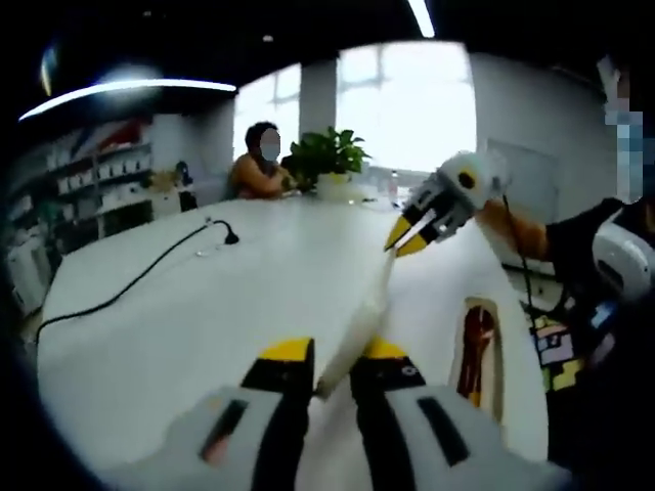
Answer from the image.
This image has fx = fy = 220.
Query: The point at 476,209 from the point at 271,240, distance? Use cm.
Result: about 41.9 centimetres
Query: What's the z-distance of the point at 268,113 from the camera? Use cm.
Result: about 296.3 centimetres
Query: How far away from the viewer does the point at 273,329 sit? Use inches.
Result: about 8.7 inches
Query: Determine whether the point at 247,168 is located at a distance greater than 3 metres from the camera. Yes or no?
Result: no
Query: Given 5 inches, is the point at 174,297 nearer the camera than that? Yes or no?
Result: no
